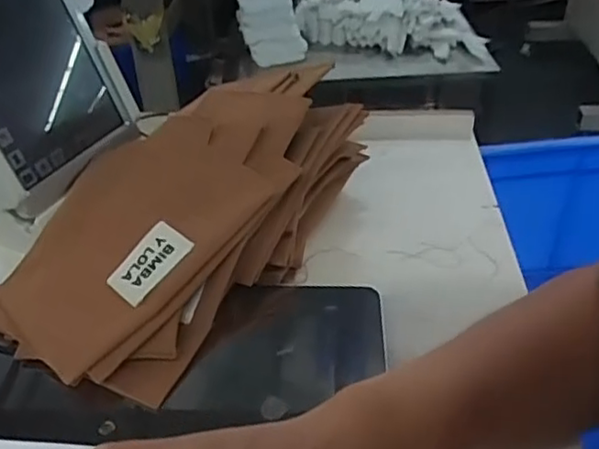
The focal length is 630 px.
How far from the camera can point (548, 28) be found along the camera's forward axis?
102.03 inches

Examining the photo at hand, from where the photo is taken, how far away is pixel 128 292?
0.43 metres

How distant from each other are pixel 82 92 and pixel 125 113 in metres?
0.04

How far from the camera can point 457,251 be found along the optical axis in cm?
52.5

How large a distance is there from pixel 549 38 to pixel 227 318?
253.4 centimetres

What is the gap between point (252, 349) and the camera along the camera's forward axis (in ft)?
1.50

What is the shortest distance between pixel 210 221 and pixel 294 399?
0.465 ft

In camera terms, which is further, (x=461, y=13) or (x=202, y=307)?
(x=461, y=13)

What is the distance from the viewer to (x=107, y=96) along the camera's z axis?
22.78 inches

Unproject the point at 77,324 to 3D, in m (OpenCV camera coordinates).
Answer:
(-0.147, 0.067, 0.416)

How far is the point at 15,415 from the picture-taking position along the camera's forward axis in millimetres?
395

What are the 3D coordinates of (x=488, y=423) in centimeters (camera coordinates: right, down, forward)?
(9.3, 9.8, 31.5)

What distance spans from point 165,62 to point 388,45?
2.497 ft

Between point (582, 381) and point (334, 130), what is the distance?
26.7 cm

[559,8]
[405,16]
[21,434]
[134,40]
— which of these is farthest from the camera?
[559,8]

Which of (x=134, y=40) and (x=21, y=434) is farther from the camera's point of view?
(x=134, y=40)

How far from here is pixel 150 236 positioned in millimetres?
451

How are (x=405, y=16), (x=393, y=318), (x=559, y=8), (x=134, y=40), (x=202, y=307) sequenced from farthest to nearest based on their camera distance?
(x=559, y=8), (x=134, y=40), (x=405, y=16), (x=393, y=318), (x=202, y=307)

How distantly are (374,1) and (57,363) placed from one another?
4.855 feet

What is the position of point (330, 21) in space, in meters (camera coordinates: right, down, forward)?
(0.084, -0.547, 1.707)

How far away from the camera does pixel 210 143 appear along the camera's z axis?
484 millimetres

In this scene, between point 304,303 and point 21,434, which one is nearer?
point 21,434

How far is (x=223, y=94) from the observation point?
52.2 centimetres
